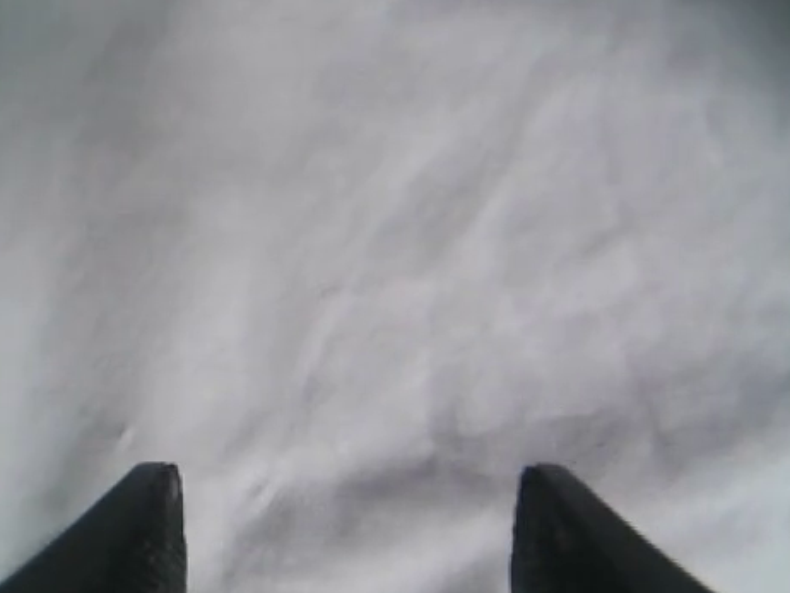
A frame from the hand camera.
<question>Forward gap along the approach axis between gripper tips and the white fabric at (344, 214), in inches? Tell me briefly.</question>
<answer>Around 3 inches forward.</answer>
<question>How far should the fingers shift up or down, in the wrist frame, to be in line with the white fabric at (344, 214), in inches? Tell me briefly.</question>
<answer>1 inch up relative to the gripper axis.</answer>
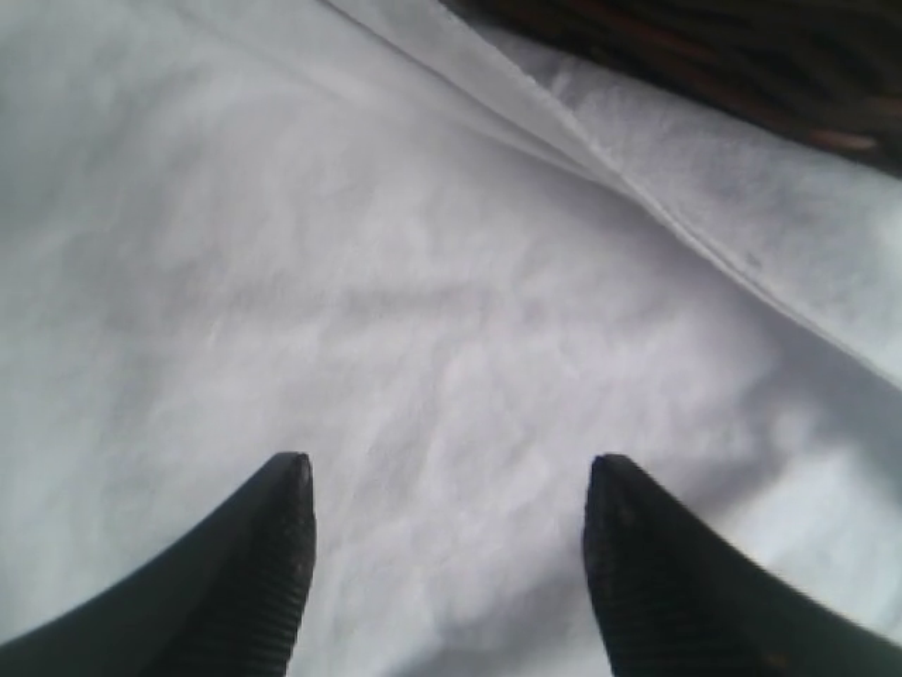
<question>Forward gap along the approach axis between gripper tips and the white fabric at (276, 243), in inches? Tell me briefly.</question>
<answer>Around 3 inches forward.</answer>
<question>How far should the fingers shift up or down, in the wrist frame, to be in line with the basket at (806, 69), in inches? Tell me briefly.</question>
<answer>3 inches up relative to the gripper axis.</answer>
